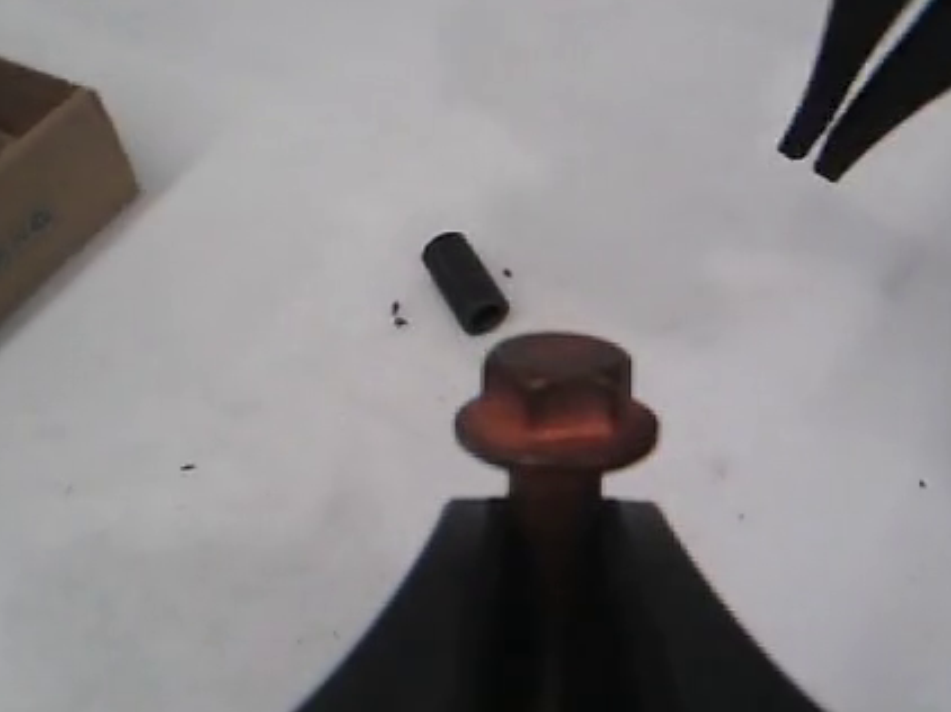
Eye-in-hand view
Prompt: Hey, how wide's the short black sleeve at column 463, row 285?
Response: around 1.8 cm

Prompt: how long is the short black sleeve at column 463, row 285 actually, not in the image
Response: around 3.5 cm

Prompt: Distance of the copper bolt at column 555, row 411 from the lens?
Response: around 10.1 cm

